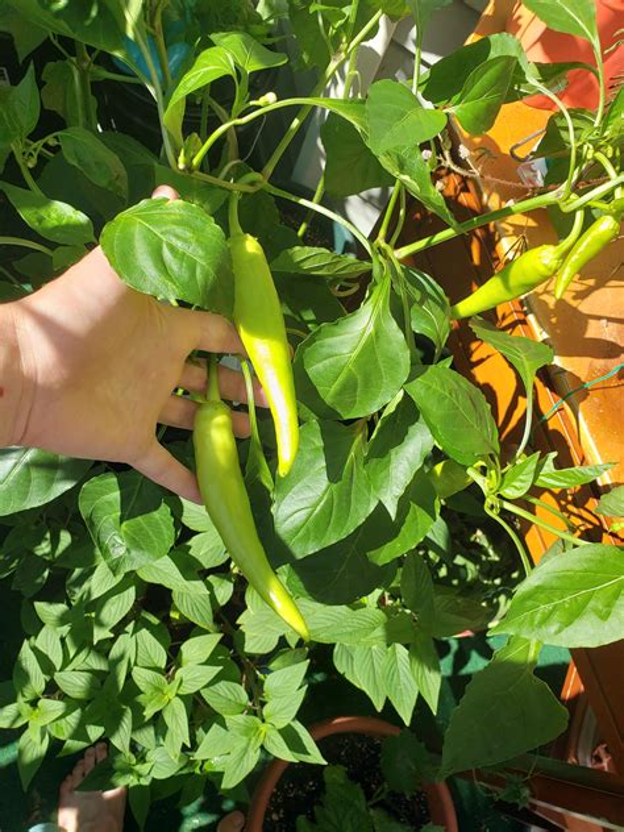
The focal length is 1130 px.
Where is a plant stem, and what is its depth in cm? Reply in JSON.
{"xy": [316, 92], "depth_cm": 57.1}
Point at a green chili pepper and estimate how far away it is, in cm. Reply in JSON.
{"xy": [236, 504], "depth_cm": 55.0}
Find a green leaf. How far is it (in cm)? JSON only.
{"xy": [354, 361], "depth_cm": 50.8}
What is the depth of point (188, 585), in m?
0.677
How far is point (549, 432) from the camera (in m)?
0.704
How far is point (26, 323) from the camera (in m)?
0.505
